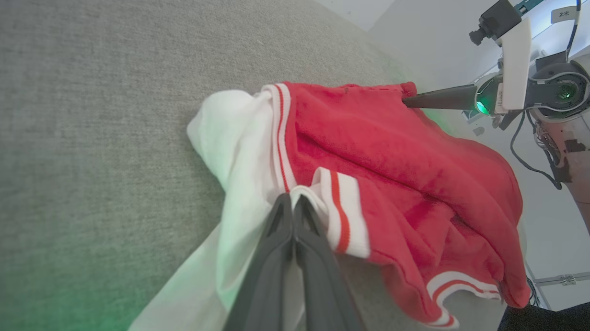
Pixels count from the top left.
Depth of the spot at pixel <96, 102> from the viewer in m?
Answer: About 0.089 meters from the camera.
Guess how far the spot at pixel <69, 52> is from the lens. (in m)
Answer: I'd say 0.092 meters.
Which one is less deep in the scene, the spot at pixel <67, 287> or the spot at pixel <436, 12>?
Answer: The nearer one is the spot at pixel <67, 287>.
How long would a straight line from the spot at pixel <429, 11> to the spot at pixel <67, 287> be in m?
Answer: Best guess: 0.914 meters.
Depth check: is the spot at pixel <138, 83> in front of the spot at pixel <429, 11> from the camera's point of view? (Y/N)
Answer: Y.
